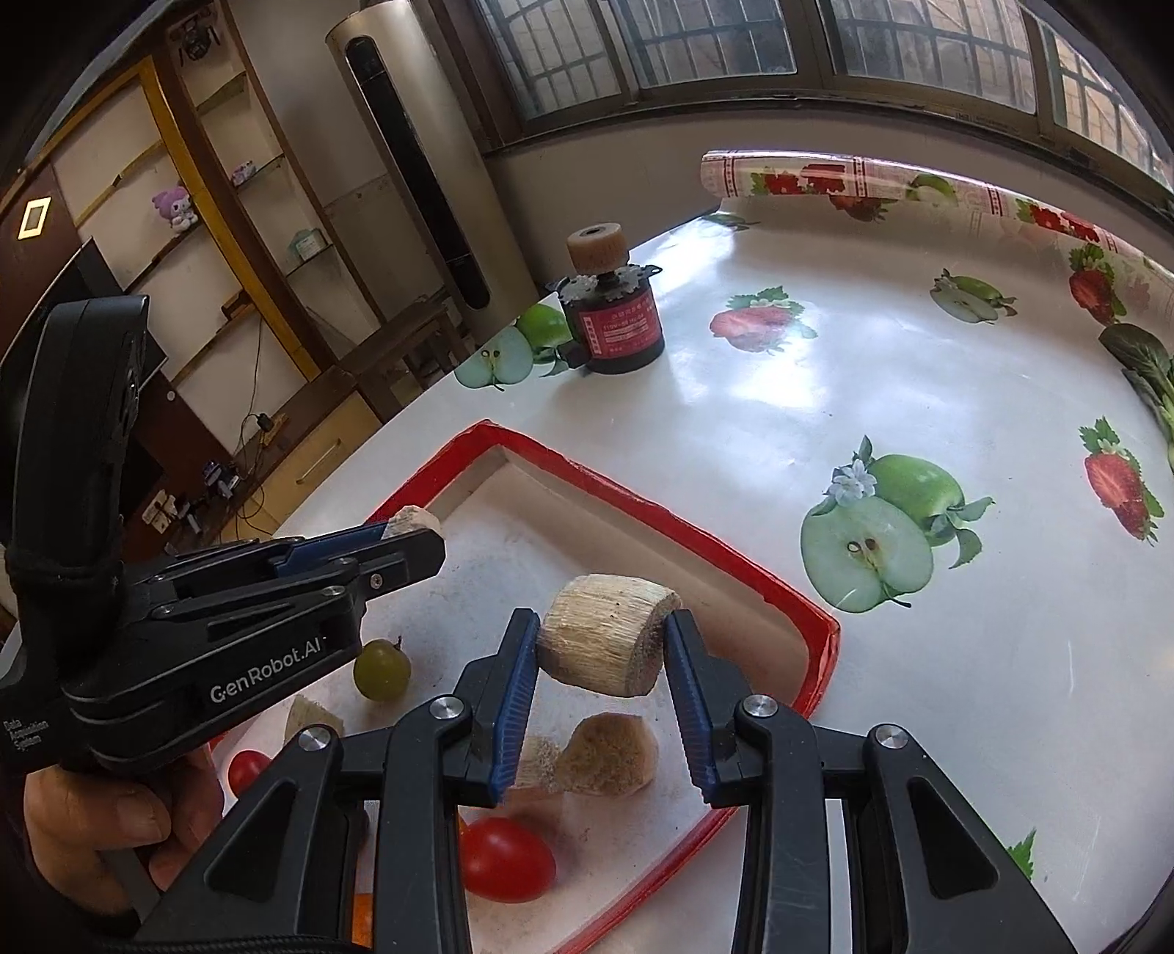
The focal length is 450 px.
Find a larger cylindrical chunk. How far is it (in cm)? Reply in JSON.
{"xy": [601, 641], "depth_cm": 11.1}
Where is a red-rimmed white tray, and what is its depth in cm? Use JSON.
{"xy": [527, 518], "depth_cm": 22.1}
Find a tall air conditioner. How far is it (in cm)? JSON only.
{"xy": [475, 230], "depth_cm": 150.6}
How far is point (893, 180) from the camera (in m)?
0.24
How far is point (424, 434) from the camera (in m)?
0.28
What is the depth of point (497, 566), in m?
0.21
